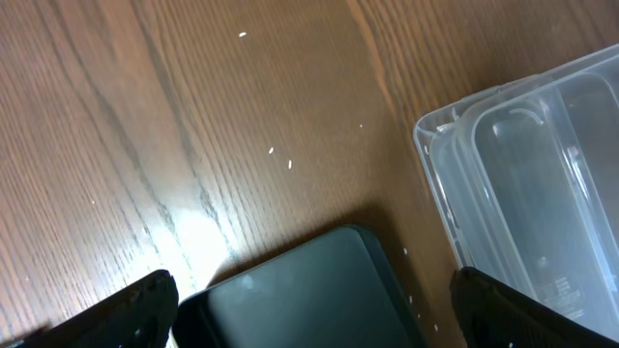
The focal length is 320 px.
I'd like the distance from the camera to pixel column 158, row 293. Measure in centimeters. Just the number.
8.7

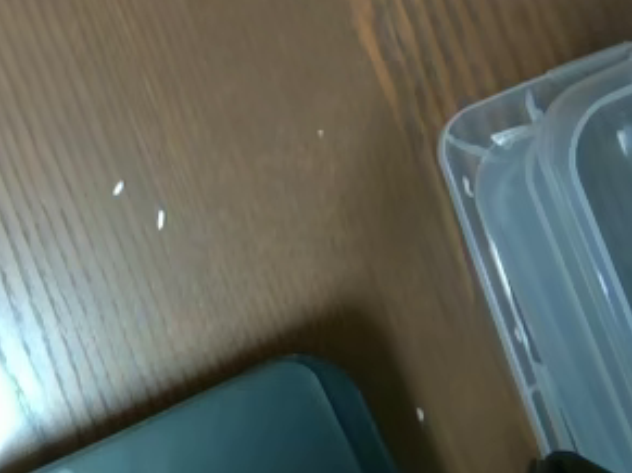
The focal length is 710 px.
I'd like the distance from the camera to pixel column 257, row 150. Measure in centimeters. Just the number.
29.4

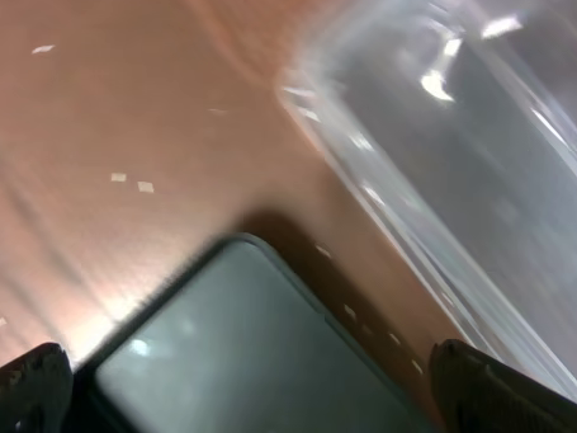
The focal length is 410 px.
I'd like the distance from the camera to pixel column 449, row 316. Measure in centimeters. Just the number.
30.0

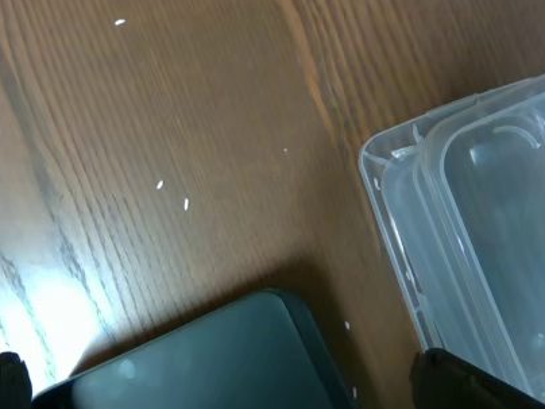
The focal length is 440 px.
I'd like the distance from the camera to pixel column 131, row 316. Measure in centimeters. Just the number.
28.4

